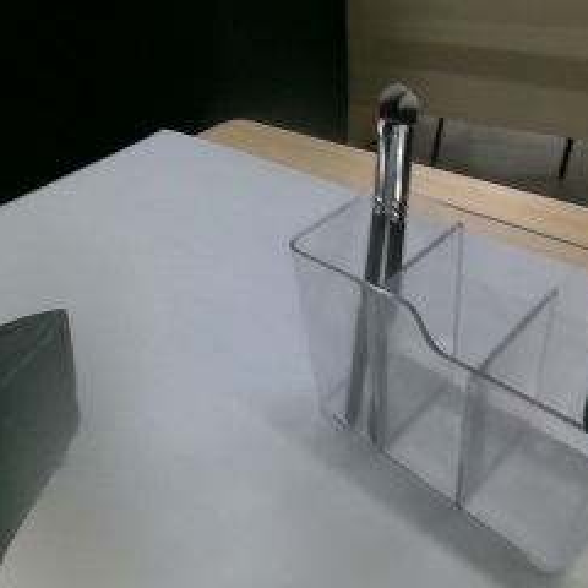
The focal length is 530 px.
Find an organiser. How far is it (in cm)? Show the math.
Position in the image: (471, 312)
Edges: (404, 472), (518, 225)
Apparent size = √((518 − 404)² + (472 − 225)²) = 272 px
Physical size ≈ 11.5 cm
Distance from the camera = focal length × physical size / apparent size = 530 × 11.5 / 272 = 22.4 cm
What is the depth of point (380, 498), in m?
0.230
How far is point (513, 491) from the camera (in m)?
0.185
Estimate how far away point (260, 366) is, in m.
0.302
